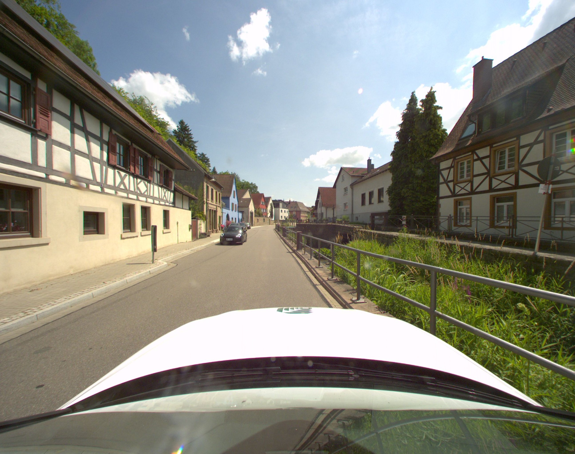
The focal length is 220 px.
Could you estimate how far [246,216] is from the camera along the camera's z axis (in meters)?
59.5

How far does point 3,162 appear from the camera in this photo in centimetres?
462

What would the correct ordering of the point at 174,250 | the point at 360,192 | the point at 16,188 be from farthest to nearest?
the point at 360,192 → the point at 174,250 → the point at 16,188

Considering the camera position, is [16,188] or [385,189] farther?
[385,189]

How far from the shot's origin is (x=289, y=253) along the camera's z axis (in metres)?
12.0

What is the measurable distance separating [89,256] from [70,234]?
37.3 inches

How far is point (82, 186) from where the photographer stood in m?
6.75

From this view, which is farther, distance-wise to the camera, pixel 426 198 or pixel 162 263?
pixel 426 198

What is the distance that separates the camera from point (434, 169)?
17.9 meters

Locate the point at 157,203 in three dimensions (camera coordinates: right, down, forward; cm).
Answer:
(-770, -123, 1233)

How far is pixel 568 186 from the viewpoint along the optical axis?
9.42m

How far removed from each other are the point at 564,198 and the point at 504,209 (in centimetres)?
234

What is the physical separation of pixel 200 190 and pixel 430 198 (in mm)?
22756

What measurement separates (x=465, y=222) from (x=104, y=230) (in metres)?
19.2

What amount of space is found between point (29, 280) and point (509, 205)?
19.4m

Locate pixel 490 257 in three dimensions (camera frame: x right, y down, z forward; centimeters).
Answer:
(554, 88, 600)

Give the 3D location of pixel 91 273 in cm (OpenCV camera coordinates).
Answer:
(-583, 139, 627)

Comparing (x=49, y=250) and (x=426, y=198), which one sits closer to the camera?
(x=49, y=250)

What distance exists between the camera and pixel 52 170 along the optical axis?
5775mm

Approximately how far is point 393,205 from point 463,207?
21.5 feet

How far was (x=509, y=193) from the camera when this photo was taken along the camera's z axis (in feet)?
38.0

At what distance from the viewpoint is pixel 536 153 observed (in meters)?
10.5

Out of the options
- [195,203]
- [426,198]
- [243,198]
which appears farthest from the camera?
[243,198]
